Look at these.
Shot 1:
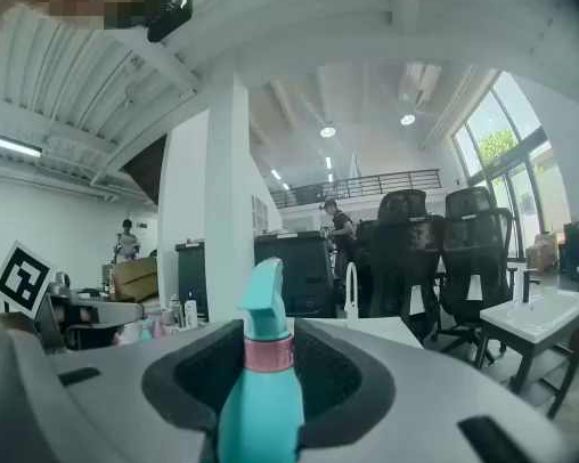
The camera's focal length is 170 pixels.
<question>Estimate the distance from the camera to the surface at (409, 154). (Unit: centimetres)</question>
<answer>about 502 centimeters</answer>
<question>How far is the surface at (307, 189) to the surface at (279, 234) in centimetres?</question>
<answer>about 525 centimeters</answer>
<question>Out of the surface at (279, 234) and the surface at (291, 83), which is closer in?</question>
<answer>the surface at (279, 234)</answer>
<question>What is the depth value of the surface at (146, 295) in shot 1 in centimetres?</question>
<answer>about 136 centimeters</answer>
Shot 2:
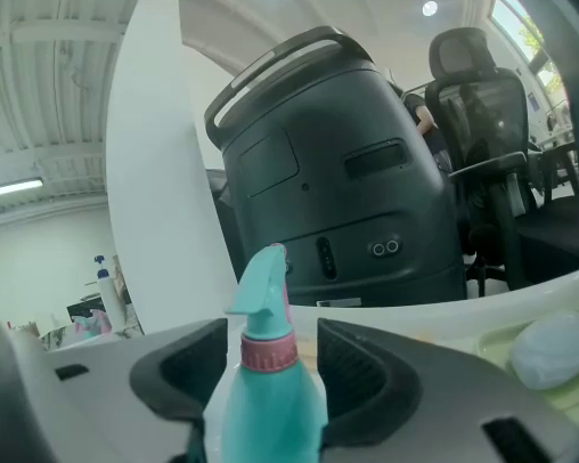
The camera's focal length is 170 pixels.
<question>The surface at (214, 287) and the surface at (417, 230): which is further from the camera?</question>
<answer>the surface at (214, 287)</answer>
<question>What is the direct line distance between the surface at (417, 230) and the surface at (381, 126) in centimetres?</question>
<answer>about 20 centimeters</answer>
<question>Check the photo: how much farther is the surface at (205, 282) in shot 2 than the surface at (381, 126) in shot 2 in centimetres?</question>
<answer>about 6 centimeters</answer>
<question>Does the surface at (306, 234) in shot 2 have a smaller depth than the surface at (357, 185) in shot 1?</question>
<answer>yep</answer>
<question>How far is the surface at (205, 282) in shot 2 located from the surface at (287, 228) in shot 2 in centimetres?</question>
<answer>about 22 centimeters</answer>
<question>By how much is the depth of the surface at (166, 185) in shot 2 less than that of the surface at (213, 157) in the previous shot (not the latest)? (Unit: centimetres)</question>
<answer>63 centimeters</answer>
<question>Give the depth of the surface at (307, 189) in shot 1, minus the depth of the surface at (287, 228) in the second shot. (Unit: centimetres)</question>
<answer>568 centimeters</answer>
